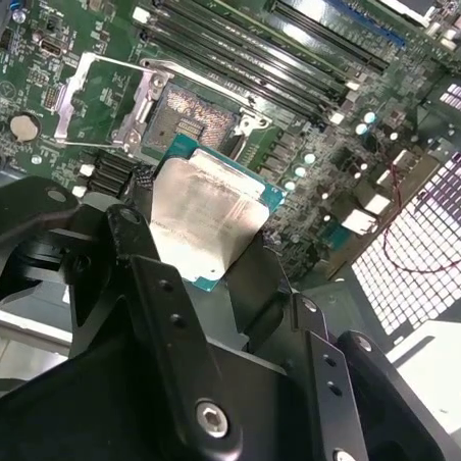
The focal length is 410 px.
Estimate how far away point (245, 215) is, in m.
0.144
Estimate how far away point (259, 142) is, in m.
0.307
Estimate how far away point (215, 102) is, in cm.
28.9
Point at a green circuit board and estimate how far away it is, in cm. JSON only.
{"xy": [301, 66], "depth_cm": 27.3}
